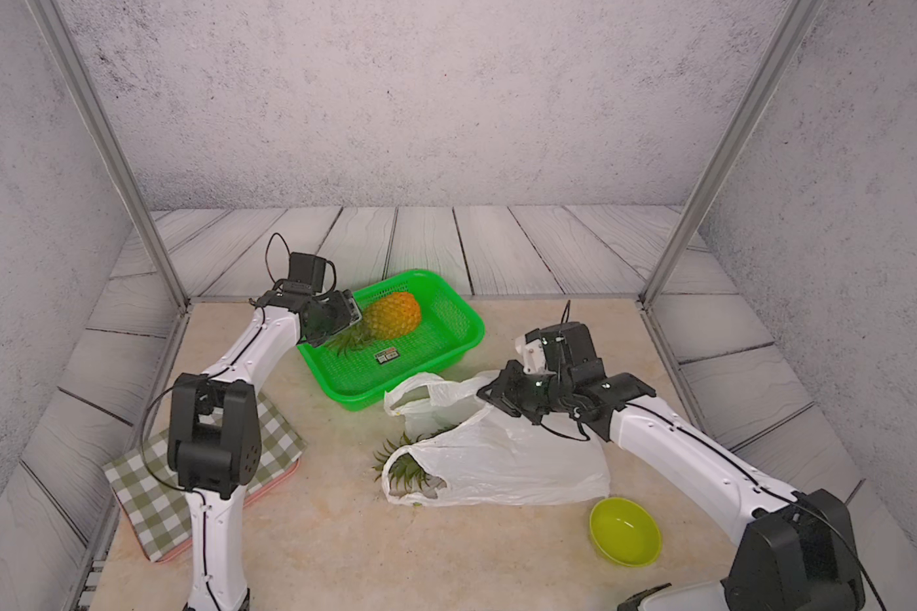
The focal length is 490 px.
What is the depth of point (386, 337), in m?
1.100
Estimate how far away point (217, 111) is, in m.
0.924
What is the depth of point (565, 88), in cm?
89.4
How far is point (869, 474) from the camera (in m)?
0.708
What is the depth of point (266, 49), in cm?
84.2
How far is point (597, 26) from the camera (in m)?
0.816
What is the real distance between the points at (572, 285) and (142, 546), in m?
1.095
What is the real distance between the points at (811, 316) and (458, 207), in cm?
65.2
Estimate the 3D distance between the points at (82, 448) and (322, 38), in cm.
81.7
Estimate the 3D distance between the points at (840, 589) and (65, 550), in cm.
104.2
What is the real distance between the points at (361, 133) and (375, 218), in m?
0.202
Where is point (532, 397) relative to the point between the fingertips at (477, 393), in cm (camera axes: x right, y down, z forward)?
5.9, -0.7, -11.8
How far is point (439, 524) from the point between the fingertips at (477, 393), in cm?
24.7
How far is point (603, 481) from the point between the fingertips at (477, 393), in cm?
27.6
